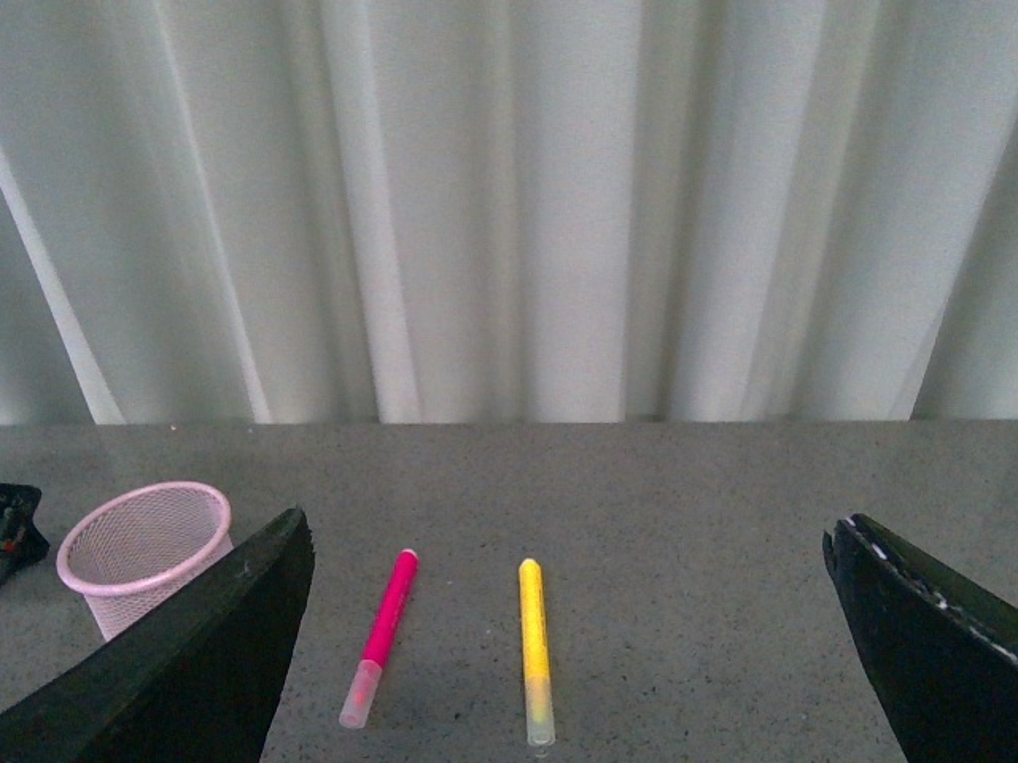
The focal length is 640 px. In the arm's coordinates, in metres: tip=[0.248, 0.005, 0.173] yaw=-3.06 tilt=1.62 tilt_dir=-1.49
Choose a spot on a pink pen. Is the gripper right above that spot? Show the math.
Pink pen: at (384, 635)
Spot straight below the gripper: below the image
Error right in the image ~ -0.095 m
Error up in the image ~ 0.210 m
Image right, in the arm's axes = (cos(yaw), sin(yaw)) = (cos(-3.06), sin(-3.06)) = (-0.997, -0.082)
Image up, in the arm's axes = (-sin(yaw), cos(yaw)) = (0.082, -0.997)
Move = error right * image right + error up * image up = -0.095 * (-0.997, -0.082) + 0.210 * (0.082, -0.997) = (0.112, -0.202) m
Target = tip + move = (0.248, 0.005) + (0.112, -0.202) = (0.360, -0.197) m
Length of the move = sqrt(0.112**2 + (-0.202)**2) = 0.231 m
Lined up (within 0.02 m)? 0.231 >= 0.02, so no
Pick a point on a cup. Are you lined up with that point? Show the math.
Cup: at (140, 549)
Spot straight below the gripper: below the image
Error right in the image ~ -0.235 m
Error up in the image ~ 0.214 m
Image right, in the arm's axes = (cos(yaw), sin(yaw)) = (cos(-3.06), sin(-3.06)) = (-0.997, -0.082)
Image up, in the arm's axes = (-sin(yaw), cos(yaw)) = (0.082, -0.997)
Move = error right * image right + error up * image up = -0.235 * (-0.997, -0.082) + 0.214 * (0.082, -0.997) = (0.252, -0.194) m
Target = tip + move = (0.248, 0.005) + (0.252, -0.194) = (0.500, -0.189) m
Length of the move = sqrt(0.252**2 + (-0.194)**2) = 0.318 m
Lined up (within 0.02 m)? 0.318 >= 0.02, so no
